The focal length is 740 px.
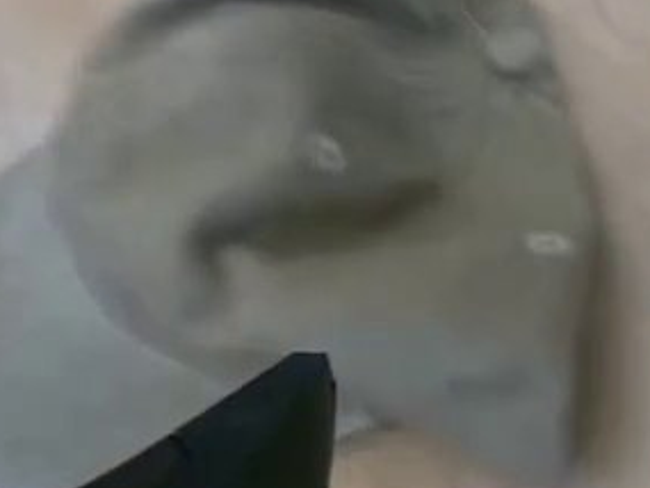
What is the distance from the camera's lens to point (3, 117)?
351 mm

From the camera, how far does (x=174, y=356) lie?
188 mm

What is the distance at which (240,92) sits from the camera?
6.81 inches

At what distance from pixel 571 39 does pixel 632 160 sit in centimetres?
4.7

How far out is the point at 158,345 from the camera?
0.186 m

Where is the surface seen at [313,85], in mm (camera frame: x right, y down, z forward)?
(-2, -37, 176)

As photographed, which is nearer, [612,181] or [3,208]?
[612,181]

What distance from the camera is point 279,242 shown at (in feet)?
0.522

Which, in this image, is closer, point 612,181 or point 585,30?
point 612,181

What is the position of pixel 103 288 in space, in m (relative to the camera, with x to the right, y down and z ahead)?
(-0.048, 0.010, 0.173)

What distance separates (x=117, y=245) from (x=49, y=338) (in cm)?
4.8

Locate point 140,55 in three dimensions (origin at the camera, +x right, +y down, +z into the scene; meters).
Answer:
(-0.044, -0.045, 0.187)

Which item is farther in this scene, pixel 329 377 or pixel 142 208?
pixel 142 208

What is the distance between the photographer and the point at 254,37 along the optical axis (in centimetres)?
18.2

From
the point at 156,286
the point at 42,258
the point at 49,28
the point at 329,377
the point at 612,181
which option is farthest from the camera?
the point at 49,28

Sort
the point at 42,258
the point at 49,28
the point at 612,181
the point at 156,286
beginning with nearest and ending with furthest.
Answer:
the point at 156,286, the point at 612,181, the point at 42,258, the point at 49,28

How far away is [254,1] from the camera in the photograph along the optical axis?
0.619ft

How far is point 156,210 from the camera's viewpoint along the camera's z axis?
16.6 centimetres

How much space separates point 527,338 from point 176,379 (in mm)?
97

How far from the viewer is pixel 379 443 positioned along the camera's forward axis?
0.188 metres

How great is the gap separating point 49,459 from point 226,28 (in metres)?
0.126

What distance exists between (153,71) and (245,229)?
49 mm

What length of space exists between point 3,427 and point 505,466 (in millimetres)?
138
